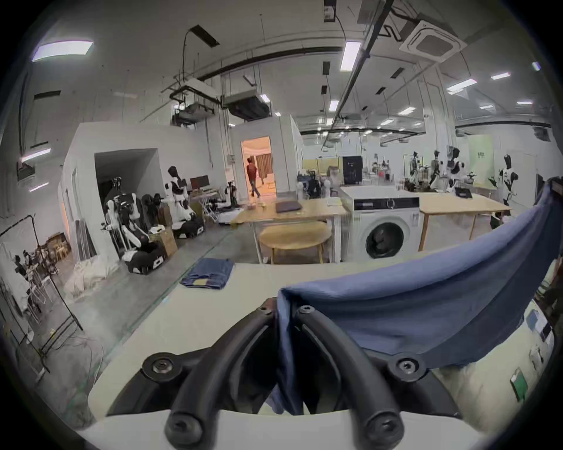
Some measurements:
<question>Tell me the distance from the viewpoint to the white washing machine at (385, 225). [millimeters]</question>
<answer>Around 1120 millimeters</answer>
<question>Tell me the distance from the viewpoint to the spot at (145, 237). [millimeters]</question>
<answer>Around 1998 millimeters</answer>
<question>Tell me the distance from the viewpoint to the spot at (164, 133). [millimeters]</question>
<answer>Around 3520 millimeters</answer>
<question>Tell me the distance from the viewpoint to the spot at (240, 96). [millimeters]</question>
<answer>Around 3759 millimeters</answer>
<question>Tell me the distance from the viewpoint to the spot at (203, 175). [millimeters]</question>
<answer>Around 5101 millimeters</answer>
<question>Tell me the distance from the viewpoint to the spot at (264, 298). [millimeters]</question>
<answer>Around 678 millimeters</answer>
